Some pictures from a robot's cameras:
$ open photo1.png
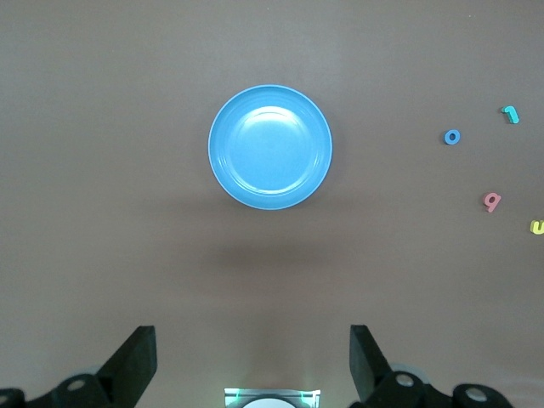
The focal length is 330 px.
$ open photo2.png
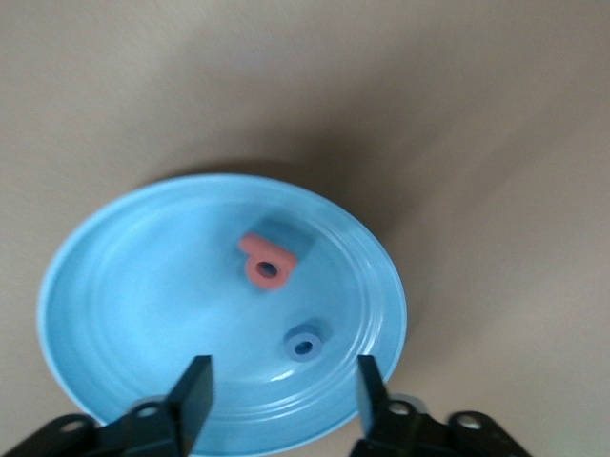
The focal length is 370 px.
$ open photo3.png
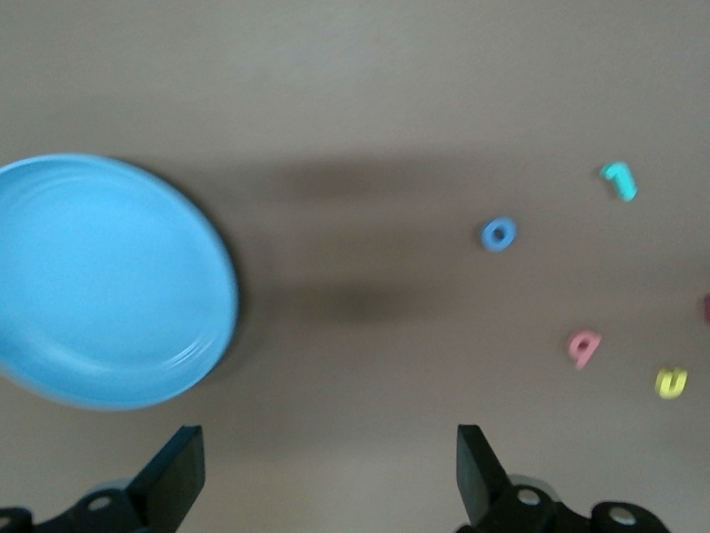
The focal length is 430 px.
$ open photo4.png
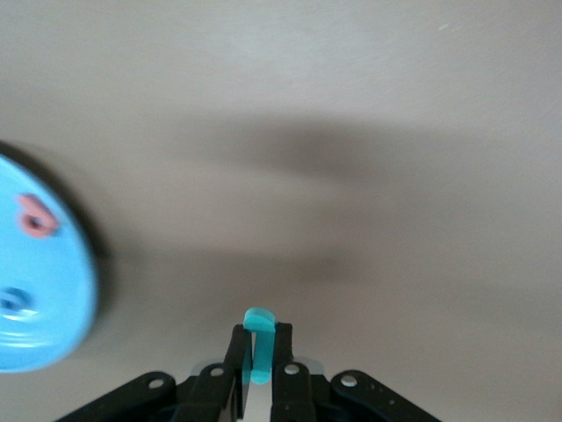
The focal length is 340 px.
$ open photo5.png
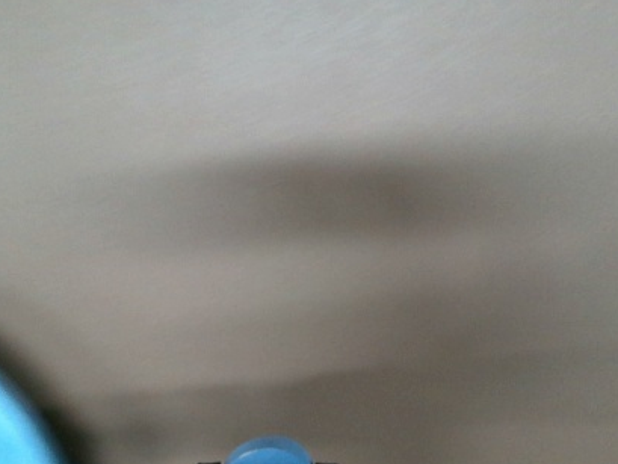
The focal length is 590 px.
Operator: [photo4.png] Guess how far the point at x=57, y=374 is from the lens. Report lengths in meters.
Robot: 0.318
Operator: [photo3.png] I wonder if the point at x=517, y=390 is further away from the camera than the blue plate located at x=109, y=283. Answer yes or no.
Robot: Yes
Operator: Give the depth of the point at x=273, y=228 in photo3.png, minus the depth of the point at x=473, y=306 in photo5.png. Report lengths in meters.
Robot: 0.122
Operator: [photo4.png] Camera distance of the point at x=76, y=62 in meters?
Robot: 0.224
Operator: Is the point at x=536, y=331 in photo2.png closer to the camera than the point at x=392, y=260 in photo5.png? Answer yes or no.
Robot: No
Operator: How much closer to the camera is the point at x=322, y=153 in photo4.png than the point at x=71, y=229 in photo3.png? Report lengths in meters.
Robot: 0.085
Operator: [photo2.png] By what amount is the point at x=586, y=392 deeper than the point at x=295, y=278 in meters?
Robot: 0.076
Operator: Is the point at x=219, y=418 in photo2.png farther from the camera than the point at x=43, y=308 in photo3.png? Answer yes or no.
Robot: No
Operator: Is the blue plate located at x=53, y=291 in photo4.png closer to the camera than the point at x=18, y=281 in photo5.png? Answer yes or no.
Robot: No
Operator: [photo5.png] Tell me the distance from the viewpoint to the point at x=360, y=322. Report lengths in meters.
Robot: 0.210
